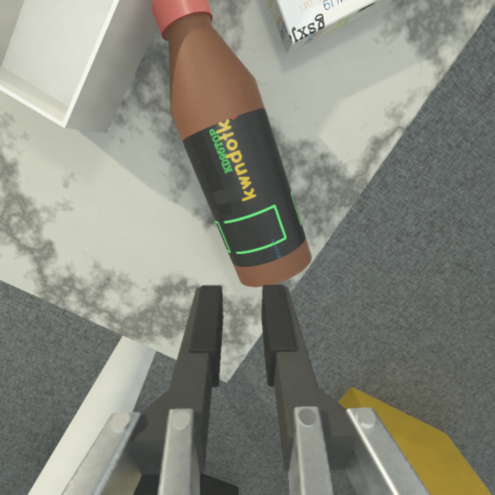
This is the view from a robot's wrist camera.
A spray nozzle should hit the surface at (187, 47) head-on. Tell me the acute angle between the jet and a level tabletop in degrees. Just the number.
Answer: 65
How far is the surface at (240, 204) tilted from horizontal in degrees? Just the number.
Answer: 13
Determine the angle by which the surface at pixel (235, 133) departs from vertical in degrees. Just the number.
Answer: 80
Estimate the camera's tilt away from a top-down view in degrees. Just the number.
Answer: 18
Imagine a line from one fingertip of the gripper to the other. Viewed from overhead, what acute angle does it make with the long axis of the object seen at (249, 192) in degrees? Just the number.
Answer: 70
